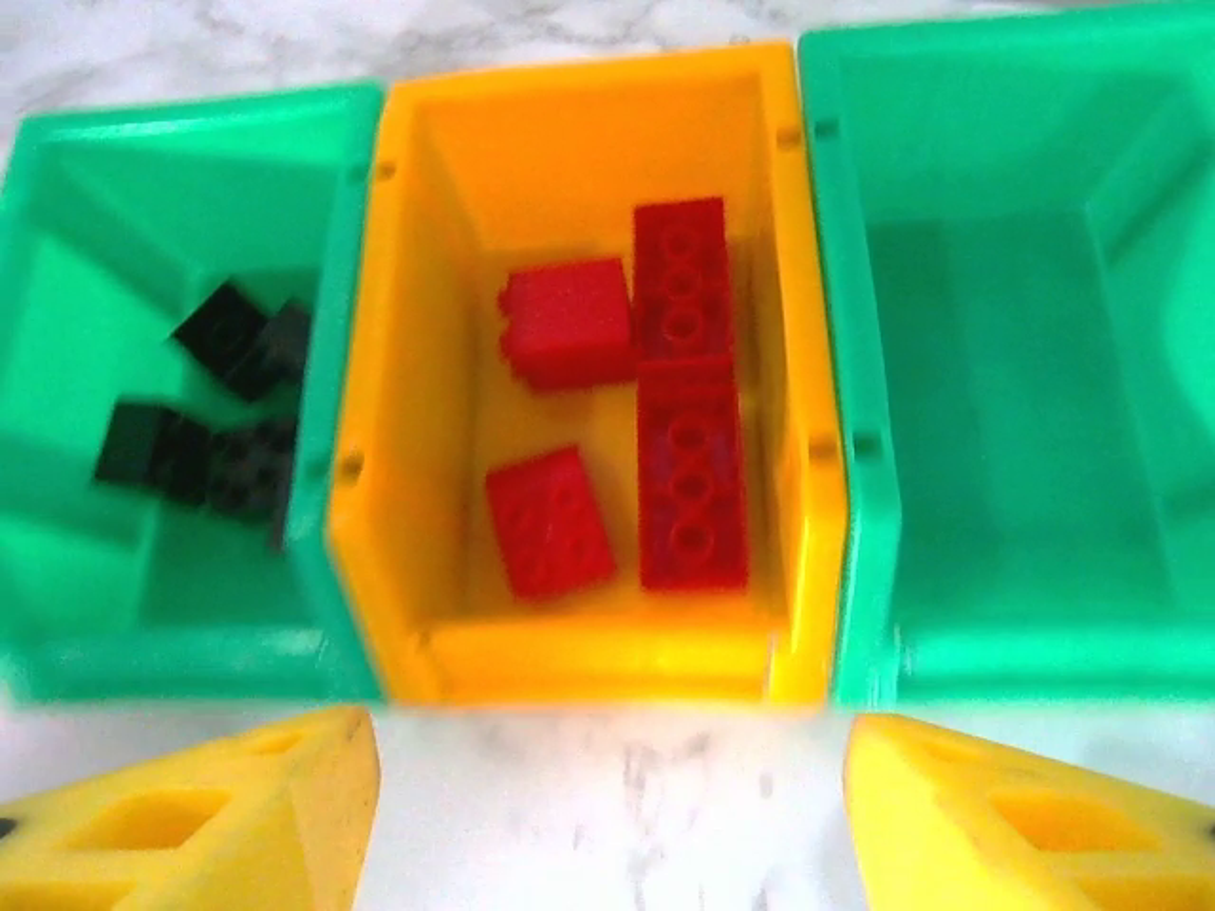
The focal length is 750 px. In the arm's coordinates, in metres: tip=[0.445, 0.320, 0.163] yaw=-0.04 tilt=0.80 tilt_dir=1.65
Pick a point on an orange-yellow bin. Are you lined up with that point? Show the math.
Orange-yellow bin: at (591, 653)
Spot straight below the gripper: (671, 747)
Error right in the image ≈ -0.018 m
Error up in the image ≈ 0.023 m
Image right, in the arm's axes = (cos(yaw), sin(yaw)) = (cos(-0.04), sin(-0.04)) = (0.999, -0.040)
Image up, in the arm's axes = (-sin(yaw), cos(yaw)) = (0.040, 0.999)
Move = error right × image right + error up × image up = -0.018 × (0.999, -0.040) + 0.023 × (0.040, 0.999) = (-0.017, 0.024) m
Target = tip + move = (0.445, 0.320) + (-0.017, 0.024) = (0.428, 0.344) m
Distance to move = √((-0.017)² + 0.024²) = 0.029 m
Lined up (within 0.02 m)? 0.029 ≥ 0.02, so no
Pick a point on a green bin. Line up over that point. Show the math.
Green bin: at (1007, 646)
Spot straight below the gripper: (671, 747)
Error right in the image ≈ 0.086 m
Error up in the image ≈ 0.023 m
Image right, in the arm's axes = (cos(yaw), sin(yaw)) = (cos(-0.04), sin(-0.04)) = (0.999, -0.040)
Image up, in the arm's axes = (-sin(yaw), cos(yaw)) = (0.040, 0.999)
Move = error right × image right + error up × image up = 0.086 × (0.999, -0.040) + 0.023 × (0.040, 0.999) = (0.087, 0.020) m
Target = tip + move = (0.445, 0.320) + (0.087, 0.020) = (0.532, 0.340) m
Distance to move = √(0.087² + 0.020²) = 0.089 m
Lined up to begin with (within 0.02 m)? 0.089 ≥ 0.02, so no
